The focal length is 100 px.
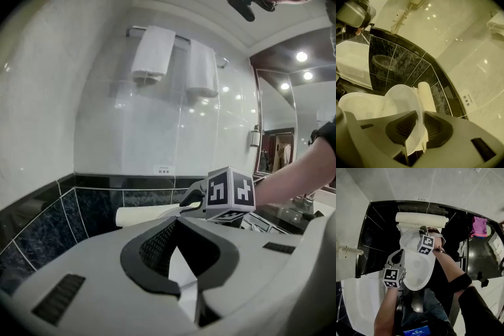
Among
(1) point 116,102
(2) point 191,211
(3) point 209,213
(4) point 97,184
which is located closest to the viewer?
(3) point 209,213

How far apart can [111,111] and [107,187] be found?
12.47 inches

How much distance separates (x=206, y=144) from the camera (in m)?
0.488

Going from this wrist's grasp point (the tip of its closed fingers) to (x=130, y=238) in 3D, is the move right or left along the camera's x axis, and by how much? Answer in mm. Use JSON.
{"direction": "left", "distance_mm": 47}

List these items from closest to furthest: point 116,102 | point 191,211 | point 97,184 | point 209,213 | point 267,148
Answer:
point 209,213 < point 191,211 < point 116,102 < point 97,184 < point 267,148

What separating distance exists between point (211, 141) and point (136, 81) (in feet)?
1.524

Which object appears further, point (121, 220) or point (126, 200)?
point (126, 200)

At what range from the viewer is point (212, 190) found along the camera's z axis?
0.522 feet

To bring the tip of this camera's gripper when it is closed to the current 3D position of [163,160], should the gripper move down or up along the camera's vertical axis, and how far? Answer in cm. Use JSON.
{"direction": "up", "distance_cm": 8.6}

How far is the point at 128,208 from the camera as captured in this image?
405 mm

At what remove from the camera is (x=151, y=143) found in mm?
417

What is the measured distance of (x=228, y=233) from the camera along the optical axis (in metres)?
0.061

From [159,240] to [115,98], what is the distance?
485 millimetres

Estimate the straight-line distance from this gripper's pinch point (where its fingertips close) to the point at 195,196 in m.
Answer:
0.166

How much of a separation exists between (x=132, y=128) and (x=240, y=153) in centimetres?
66.7

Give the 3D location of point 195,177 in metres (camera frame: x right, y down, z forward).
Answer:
(0.147, 0.054, 0.508)

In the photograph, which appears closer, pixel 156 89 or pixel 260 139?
pixel 156 89

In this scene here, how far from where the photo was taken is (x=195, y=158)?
19.10 inches

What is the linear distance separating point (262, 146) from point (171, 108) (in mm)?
796

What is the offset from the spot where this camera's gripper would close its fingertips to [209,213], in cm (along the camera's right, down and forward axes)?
(5.1, 2.7, 4.4)

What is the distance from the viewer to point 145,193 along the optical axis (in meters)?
0.452

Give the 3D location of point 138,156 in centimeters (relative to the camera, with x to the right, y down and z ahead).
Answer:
(-12.7, -4.8, 41.3)

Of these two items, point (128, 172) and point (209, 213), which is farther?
point (128, 172)

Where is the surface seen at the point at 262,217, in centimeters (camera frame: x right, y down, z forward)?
(44.4, 24.6, 32.4)

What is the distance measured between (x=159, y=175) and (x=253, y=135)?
697 millimetres

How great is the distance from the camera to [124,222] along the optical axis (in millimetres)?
356

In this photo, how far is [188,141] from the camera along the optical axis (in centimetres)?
45.9
